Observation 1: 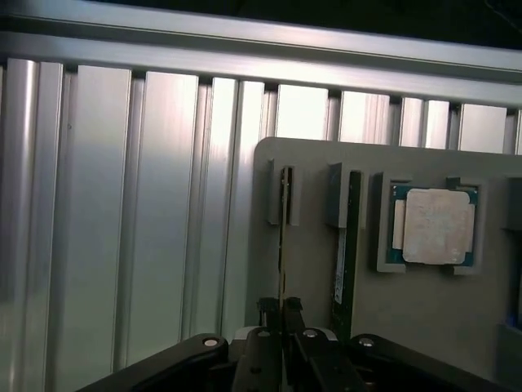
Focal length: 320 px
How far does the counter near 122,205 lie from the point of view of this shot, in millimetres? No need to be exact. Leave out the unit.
193
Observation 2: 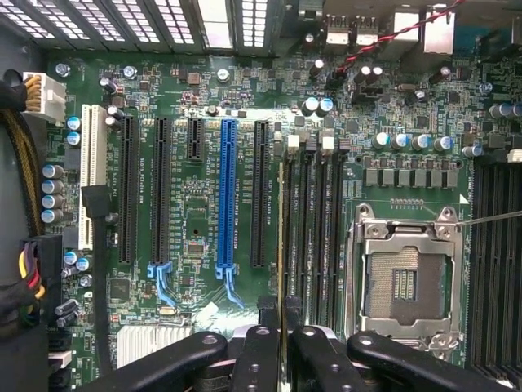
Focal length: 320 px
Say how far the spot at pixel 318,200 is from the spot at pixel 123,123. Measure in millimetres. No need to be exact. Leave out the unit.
128
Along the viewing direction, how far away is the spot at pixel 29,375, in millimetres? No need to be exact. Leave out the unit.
165
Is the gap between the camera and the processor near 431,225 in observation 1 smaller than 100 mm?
No
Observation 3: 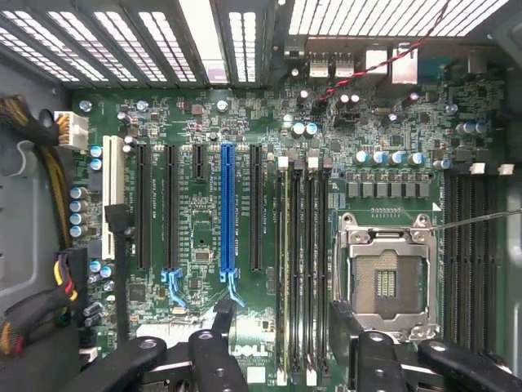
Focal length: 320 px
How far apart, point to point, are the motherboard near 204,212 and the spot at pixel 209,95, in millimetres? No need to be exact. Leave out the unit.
86
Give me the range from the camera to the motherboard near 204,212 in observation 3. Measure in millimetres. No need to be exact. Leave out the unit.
236
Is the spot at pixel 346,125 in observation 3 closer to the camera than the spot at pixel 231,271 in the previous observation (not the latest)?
No
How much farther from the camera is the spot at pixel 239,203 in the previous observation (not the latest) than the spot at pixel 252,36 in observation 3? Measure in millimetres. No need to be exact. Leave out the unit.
43
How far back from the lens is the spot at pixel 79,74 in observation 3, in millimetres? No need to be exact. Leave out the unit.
211
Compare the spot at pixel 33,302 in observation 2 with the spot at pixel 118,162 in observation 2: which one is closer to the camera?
spot at pixel 33,302 in observation 2
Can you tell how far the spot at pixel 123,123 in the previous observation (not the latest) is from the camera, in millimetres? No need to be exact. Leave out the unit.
192
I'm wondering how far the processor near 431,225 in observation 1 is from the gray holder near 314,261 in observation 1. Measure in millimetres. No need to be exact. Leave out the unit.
71
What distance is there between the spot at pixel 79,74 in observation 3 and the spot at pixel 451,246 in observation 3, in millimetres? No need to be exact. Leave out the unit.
286
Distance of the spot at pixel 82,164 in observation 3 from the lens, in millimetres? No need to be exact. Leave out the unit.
235
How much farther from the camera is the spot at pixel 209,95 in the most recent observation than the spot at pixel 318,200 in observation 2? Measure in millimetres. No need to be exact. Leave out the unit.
32
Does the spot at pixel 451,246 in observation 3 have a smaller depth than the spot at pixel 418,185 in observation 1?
No
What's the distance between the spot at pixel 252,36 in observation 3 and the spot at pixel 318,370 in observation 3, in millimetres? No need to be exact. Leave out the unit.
222
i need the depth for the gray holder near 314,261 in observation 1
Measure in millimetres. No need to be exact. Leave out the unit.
194
